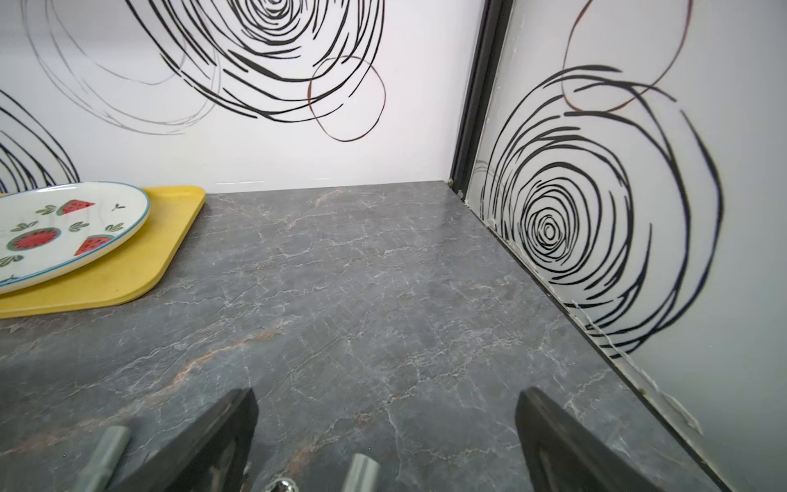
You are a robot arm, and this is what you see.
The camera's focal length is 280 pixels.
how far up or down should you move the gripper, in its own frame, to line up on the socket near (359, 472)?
You'd move 9cm down.

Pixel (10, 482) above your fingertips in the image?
No.

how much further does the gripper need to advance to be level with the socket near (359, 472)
2cm along the approach axis.

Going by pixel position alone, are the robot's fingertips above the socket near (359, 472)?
Yes.

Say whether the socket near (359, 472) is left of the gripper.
Yes

